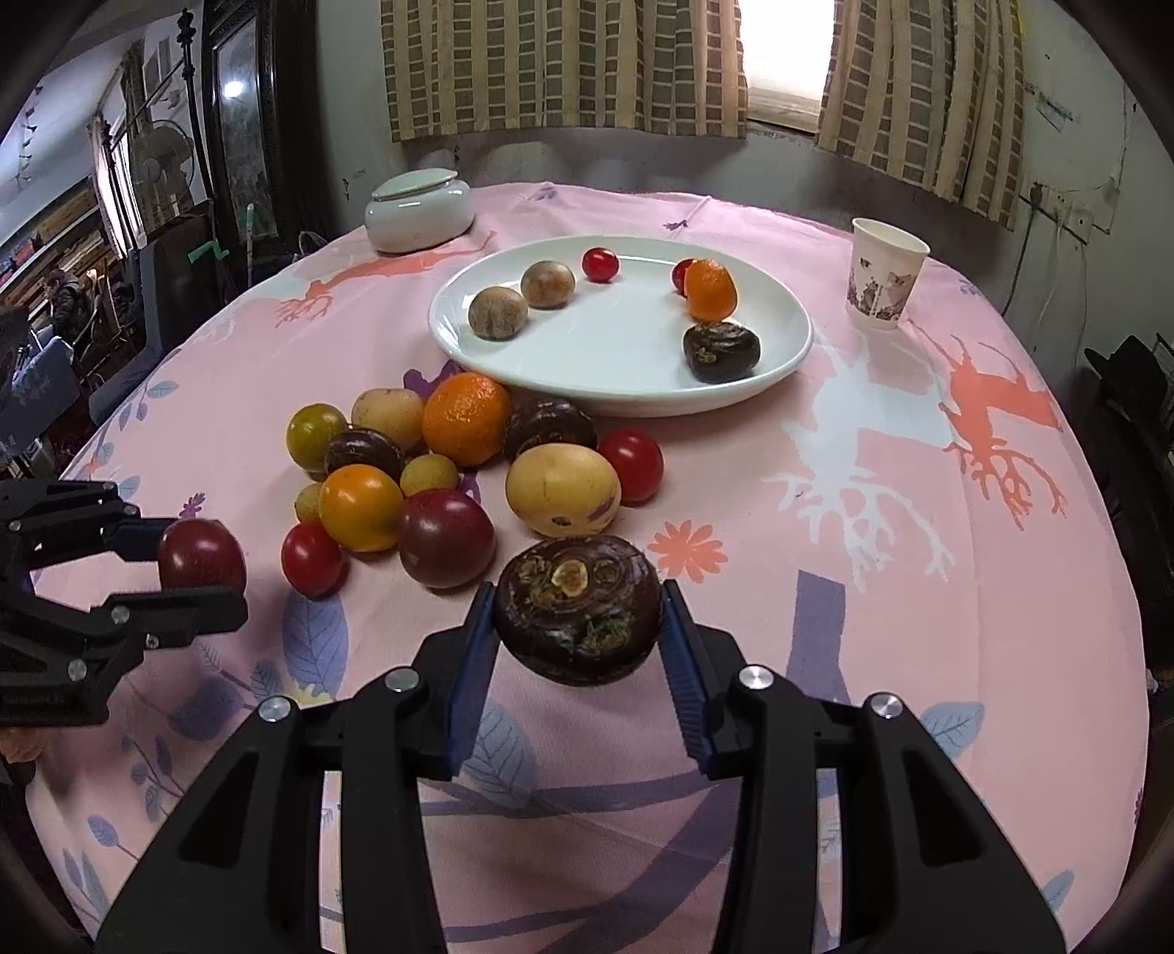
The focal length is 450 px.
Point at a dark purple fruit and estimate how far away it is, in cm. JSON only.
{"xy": [540, 422], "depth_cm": 19.3}
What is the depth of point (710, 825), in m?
0.113
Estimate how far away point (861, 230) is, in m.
0.270
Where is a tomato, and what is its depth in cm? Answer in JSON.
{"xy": [637, 459], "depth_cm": 19.5}
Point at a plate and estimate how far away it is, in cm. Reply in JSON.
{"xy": [609, 352], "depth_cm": 28.0}
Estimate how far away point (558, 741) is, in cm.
13.8
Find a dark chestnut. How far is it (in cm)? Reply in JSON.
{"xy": [577, 604], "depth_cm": 10.4}
